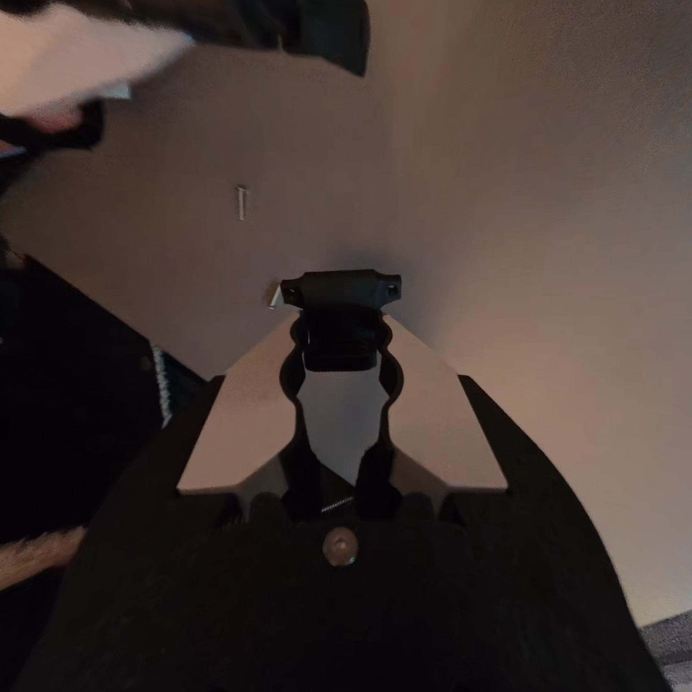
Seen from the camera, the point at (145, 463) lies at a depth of 6.7 cm.
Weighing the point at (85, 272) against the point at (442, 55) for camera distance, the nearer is the point at (442, 55).
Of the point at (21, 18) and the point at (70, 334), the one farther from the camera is the point at (70, 334).
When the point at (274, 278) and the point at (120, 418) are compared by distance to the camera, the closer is the point at (274, 278).
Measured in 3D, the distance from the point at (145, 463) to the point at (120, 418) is 29.4 cm.
